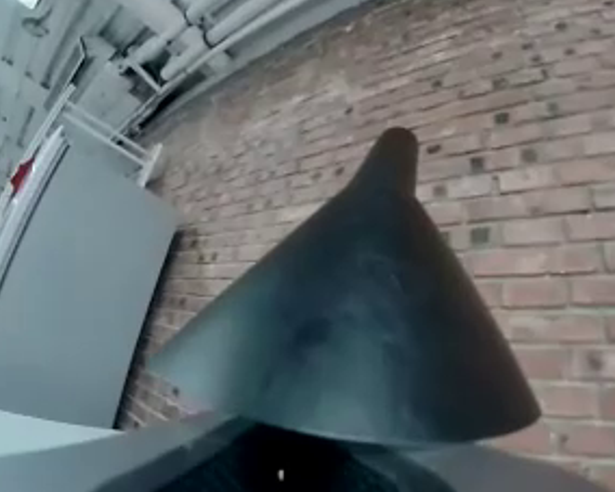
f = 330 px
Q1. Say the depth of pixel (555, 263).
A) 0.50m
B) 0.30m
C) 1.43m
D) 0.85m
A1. A

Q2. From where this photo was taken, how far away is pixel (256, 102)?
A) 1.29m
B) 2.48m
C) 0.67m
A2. A

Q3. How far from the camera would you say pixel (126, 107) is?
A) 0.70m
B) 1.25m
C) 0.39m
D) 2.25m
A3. D

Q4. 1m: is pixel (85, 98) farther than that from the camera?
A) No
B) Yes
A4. B

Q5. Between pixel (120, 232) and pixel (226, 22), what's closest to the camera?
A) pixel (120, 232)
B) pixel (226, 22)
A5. A

